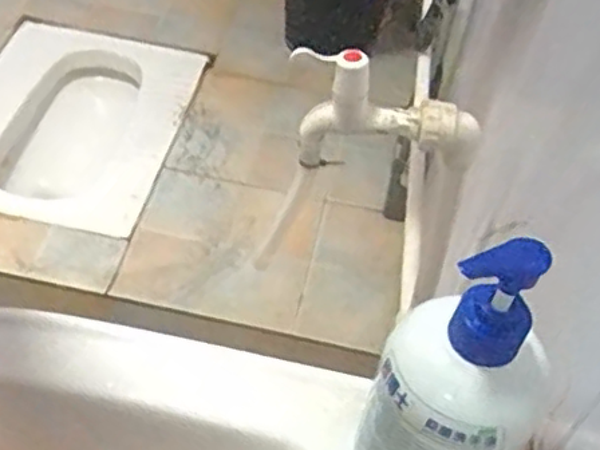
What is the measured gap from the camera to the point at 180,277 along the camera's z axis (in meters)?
1.242

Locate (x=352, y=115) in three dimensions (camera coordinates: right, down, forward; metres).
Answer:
(0.040, -0.083, 0.600)

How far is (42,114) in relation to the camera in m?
1.524

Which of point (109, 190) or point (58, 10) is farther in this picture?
point (58, 10)

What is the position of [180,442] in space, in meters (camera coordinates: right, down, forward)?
(-0.070, 0.128, 0.444)

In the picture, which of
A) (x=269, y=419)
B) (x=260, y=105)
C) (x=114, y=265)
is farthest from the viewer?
(x=260, y=105)

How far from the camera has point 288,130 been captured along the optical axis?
1494 millimetres

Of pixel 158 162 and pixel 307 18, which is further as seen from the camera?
pixel 307 18

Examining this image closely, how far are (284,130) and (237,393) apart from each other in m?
1.077

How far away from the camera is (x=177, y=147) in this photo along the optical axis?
1.433 m

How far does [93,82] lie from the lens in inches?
62.09

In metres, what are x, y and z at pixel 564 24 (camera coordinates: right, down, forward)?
(0.391, -0.295, 1.173)

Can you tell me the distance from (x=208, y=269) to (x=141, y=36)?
2.074 feet

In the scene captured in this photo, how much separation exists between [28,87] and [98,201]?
0.373 m

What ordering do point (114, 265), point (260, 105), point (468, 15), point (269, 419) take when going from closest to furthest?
point (269, 419)
point (114, 265)
point (468, 15)
point (260, 105)

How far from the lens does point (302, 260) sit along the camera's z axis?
4.299 ft

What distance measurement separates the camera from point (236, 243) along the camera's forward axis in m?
1.251

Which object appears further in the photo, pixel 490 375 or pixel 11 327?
pixel 11 327

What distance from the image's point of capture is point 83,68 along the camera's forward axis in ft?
5.204

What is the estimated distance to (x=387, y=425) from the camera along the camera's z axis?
35.6 cm

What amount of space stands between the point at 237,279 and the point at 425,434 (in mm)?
912

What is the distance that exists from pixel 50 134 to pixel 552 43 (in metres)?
0.921

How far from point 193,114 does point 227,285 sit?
39.3cm
